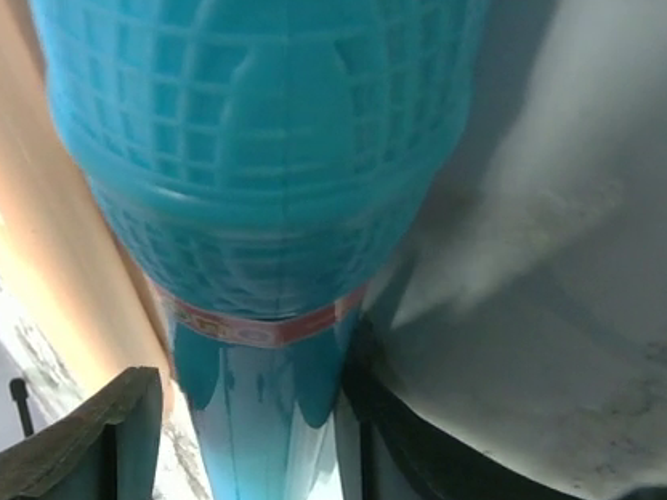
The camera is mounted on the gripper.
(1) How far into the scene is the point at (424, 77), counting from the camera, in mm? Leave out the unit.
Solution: 64
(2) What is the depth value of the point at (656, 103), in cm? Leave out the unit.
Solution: 7.4
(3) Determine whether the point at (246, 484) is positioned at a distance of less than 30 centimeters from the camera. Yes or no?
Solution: Yes
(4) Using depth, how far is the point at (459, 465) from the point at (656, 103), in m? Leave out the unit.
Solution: 0.050
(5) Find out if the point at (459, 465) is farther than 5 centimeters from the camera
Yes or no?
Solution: Yes
